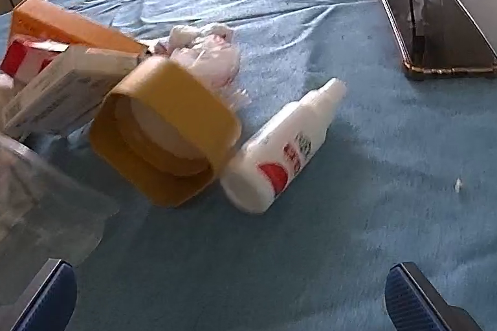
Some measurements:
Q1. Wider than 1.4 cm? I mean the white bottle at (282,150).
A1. yes

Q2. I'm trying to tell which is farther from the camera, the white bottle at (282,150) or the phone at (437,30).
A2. the phone

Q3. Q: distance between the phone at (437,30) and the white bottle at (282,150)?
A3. 20 cm

